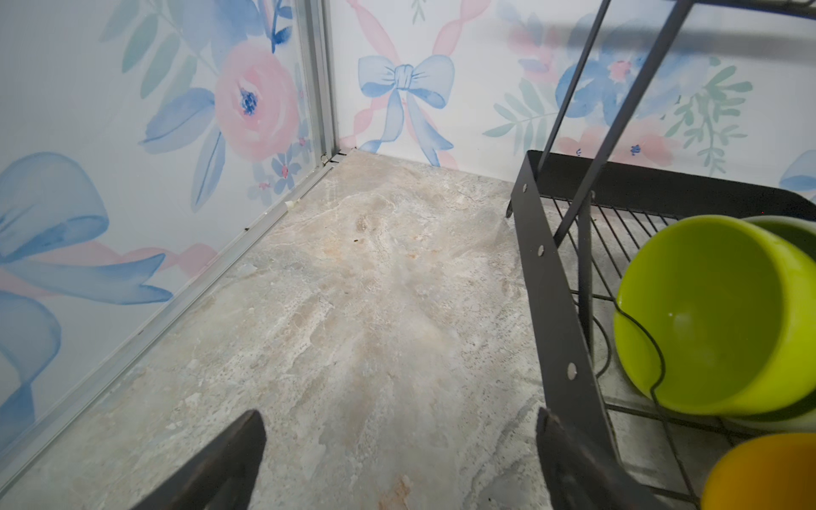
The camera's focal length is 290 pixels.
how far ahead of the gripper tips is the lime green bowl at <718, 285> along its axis 89 millimetres.
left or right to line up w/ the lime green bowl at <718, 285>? Right.
